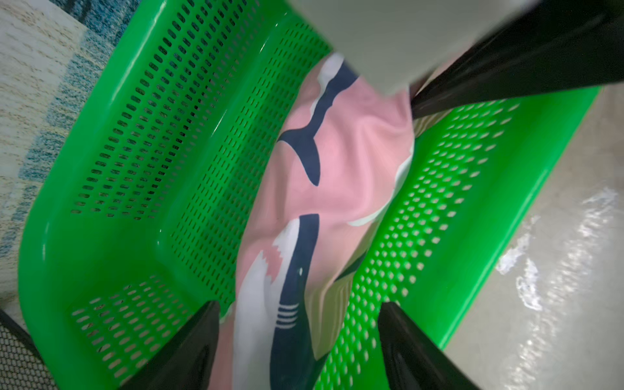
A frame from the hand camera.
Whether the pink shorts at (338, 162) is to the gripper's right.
yes
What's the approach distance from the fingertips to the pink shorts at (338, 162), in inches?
around 1.5 inches
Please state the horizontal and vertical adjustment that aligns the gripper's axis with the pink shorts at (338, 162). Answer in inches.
right: 0.6 inches; up: 2.0 inches
